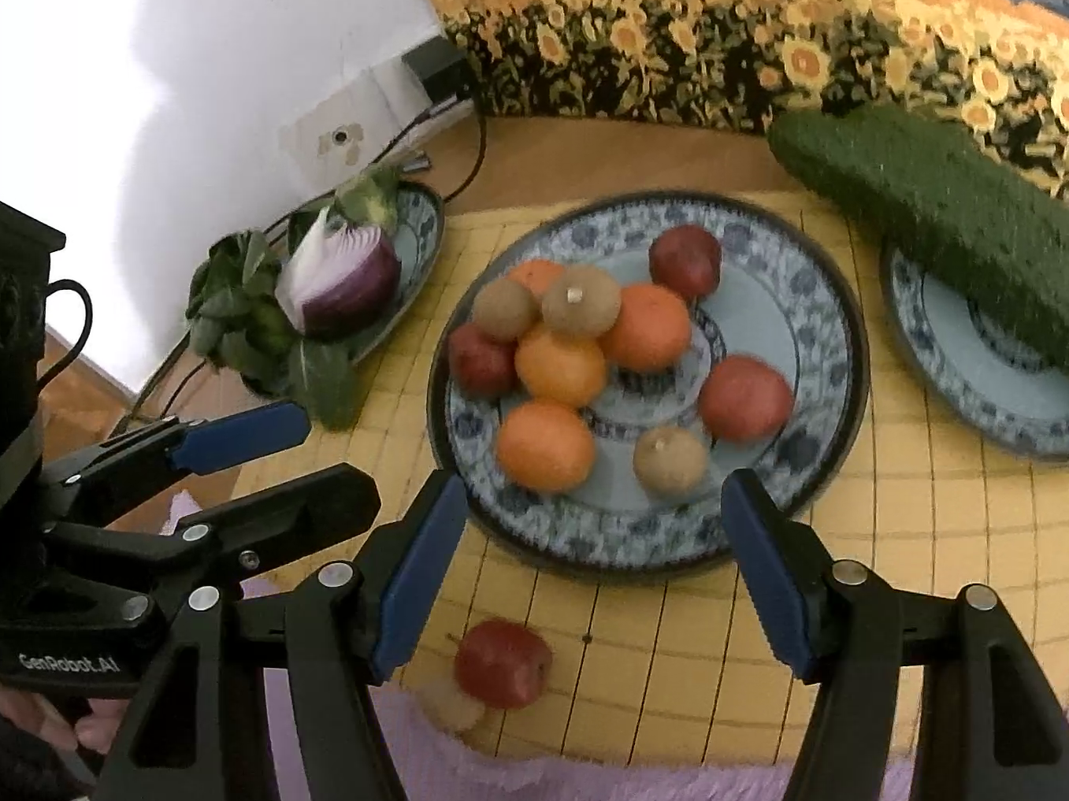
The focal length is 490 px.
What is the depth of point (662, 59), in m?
0.26
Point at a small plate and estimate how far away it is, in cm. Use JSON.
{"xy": [990, 379], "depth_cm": 14.5}
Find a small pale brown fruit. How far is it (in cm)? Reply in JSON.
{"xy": [671, 461], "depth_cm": 14.6}
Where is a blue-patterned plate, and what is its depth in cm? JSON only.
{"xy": [781, 304], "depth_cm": 18.8}
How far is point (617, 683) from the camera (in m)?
0.13
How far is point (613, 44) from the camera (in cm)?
26.3
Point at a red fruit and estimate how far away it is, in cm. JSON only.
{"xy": [500, 660], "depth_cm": 12.3}
